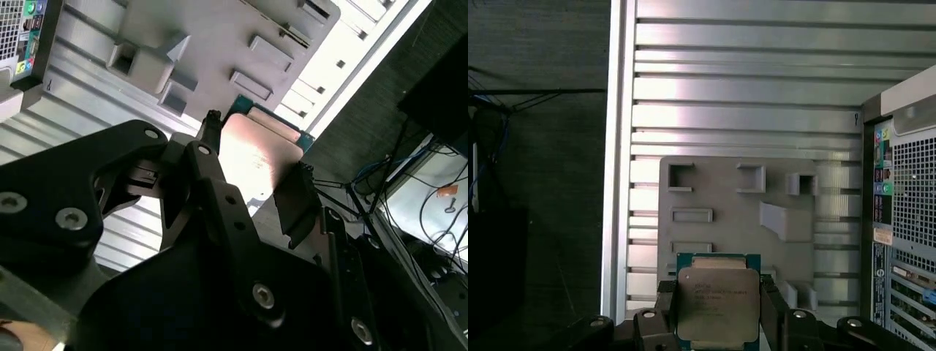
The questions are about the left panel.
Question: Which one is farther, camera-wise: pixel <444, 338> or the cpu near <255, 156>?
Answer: cpu near <255, 156>

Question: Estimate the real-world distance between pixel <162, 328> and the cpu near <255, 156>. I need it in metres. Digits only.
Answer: 0.100

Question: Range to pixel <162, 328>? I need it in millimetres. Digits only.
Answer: 55

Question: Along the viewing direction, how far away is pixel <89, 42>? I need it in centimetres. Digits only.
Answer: 35.9

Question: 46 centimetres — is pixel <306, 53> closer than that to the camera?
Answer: Yes

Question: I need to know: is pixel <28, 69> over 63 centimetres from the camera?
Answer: No

